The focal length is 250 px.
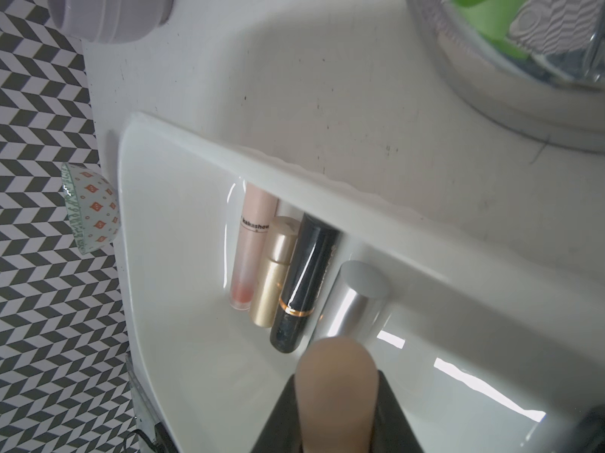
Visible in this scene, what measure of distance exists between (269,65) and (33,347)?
0.65 m

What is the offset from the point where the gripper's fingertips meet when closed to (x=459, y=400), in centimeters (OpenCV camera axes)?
(5.3, 1.2, 0.5)

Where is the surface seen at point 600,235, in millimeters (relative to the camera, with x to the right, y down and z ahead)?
(84, 2, 66)

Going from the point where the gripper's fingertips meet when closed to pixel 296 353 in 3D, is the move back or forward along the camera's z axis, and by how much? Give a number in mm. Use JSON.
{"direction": "forward", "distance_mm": 74}

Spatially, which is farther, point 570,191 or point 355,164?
point 355,164

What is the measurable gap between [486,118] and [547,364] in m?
0.08

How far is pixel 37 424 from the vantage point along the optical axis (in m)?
0.51

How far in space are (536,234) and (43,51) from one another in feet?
2.16

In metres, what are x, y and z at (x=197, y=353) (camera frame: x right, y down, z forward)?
(-0.077, 0.089, 0.189)

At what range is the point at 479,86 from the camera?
7.6cm

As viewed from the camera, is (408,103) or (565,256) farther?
(408,103)

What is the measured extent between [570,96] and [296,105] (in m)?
0.11

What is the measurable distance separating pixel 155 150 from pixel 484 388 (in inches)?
7.04

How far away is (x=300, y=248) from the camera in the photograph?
0.13m

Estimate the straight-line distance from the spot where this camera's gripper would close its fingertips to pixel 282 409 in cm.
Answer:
2.9

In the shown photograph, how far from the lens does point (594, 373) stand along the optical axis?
68mm

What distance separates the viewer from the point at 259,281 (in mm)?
154

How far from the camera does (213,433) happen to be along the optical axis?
15.3 centimetres

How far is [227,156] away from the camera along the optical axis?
7.3 cm

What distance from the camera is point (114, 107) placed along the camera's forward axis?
363mm

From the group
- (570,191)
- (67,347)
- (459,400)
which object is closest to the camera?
(570,191)

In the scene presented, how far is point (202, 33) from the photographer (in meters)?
0.20

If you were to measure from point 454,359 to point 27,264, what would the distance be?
2.129ft

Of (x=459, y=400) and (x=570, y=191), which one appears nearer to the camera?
(x=570, y=191)

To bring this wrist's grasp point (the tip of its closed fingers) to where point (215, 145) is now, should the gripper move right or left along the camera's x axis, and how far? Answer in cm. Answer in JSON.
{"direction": "left", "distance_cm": 3.7}

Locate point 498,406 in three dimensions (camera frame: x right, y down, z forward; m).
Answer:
(0.074, 0.063, 0.088)

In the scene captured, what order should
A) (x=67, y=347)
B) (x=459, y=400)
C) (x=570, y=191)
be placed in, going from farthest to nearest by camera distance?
1. (x=67, y=347)
2. (x=459, y=400)
3. (x=570, y=191)
